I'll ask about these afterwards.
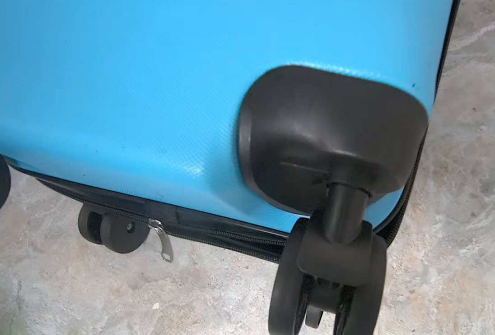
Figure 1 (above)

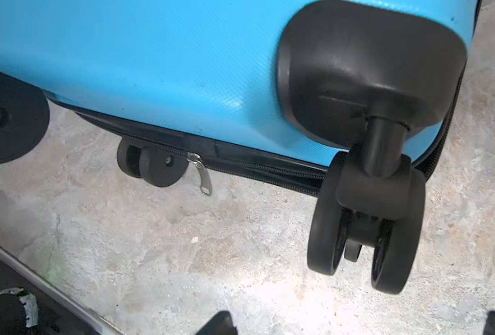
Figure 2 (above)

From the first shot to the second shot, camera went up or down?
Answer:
Down
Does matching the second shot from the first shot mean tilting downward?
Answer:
Yes
